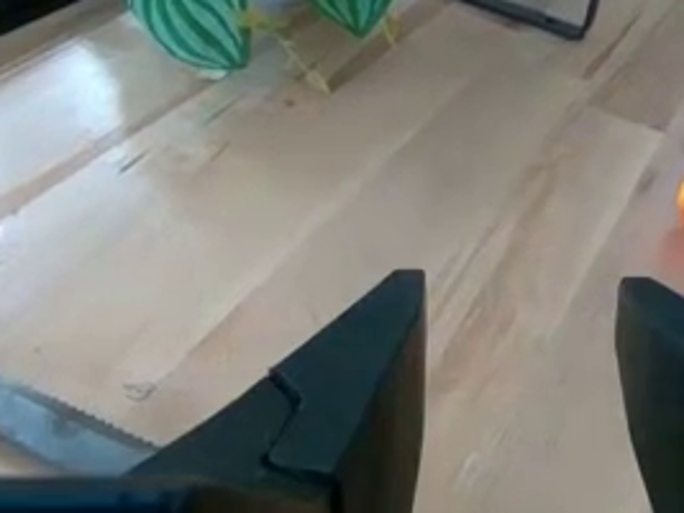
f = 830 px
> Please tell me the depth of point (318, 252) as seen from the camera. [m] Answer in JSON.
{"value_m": 0.292}
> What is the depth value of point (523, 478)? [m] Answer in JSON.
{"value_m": 0.230}
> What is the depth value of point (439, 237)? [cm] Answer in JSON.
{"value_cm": 30.0}
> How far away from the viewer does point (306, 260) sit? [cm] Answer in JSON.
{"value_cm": 28.8}
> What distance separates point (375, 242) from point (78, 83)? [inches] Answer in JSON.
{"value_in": 6.0}
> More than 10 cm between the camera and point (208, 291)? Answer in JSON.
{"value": true}
